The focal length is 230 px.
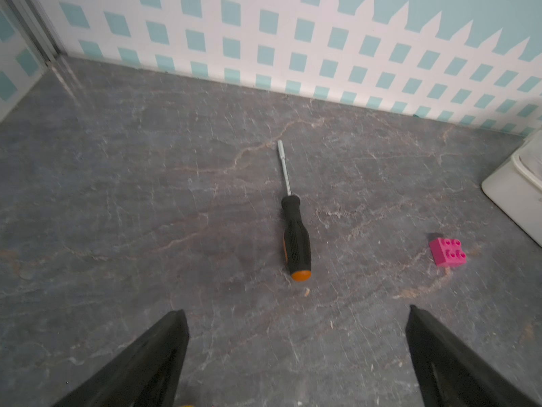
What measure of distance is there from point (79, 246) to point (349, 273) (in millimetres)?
294

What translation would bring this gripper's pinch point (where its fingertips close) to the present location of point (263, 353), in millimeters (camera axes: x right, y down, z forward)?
(-15, 87, 127)

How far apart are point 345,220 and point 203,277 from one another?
0.19 m

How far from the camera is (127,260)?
25.2cm

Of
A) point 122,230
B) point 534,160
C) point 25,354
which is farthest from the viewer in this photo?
point 534,160

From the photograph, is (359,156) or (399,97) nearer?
(359,156)

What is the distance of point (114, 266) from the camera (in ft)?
0.81

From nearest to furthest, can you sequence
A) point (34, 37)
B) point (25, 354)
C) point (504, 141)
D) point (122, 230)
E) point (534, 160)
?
point (25, 354) → point (122, 230) → point (534, 160) → point (34, 37) → point (504, 141)

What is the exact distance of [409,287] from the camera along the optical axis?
0.885 ft

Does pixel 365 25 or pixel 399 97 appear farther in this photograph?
pixel 399 97

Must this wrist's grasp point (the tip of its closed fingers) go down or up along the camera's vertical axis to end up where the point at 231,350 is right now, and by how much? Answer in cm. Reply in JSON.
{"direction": "down", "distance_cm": 8.2}

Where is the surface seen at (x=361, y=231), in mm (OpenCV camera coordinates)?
(125, 35, 300)

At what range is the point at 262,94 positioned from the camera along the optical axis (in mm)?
413

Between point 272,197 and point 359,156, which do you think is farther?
point 359,156

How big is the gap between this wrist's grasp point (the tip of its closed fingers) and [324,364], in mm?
167

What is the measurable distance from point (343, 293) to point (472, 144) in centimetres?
43.0

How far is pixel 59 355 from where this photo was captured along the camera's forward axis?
21.1 cm

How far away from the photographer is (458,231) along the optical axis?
32.0cm

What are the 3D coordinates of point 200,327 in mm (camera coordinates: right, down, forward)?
(-67, 112, 229)

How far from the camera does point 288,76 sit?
43.1 centimetres

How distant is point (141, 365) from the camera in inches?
2.93

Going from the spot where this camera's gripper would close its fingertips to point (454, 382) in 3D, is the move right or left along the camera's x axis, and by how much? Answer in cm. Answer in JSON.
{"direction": "right", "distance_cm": 4.5}

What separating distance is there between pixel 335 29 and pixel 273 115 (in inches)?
6.60

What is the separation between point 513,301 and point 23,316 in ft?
1.78

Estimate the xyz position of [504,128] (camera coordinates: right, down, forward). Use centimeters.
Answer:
(56.8, -17.2, 49.3)

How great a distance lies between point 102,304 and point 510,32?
68.7 centimetres

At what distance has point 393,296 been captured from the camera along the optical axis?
26.1 centimetres
